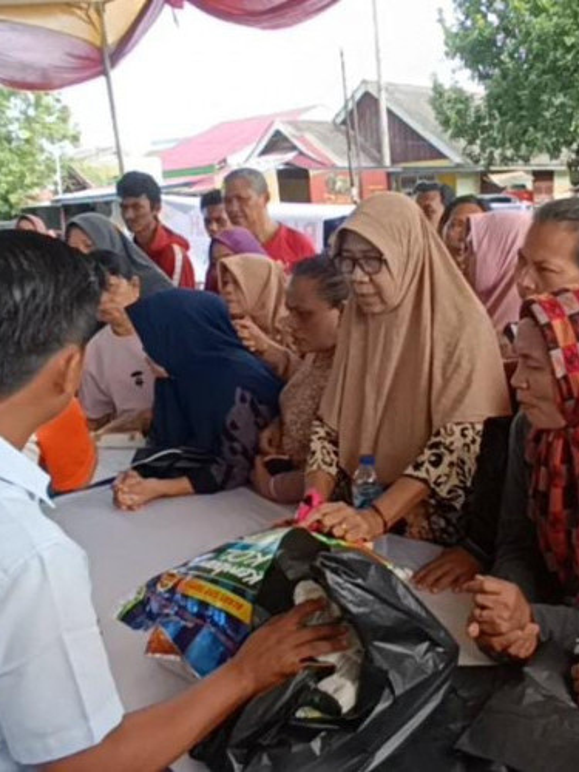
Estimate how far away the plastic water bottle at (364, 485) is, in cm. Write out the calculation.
Opposite edges: (366, 455), (366, 507)
Physical size ≈ 13.4 cm
Size in the image = 507 − 455 = 52 px
Focal length ≈ 750 px
Distance from the camera = focal length × physical size / size in the image = 750 × 13.4 / 52 = 193.3 cm
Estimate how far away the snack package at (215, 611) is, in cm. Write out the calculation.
Opposite edges: (146, 651), (291, 529)
Physical size ≈ 32.7 cm
Size in the image = √((291 − 146)² + (651 − 529)²) = 189 px
Distance from the camera = focal length × physical size / size in the image = 750 × 32.7 / 189 = 129.8 cm
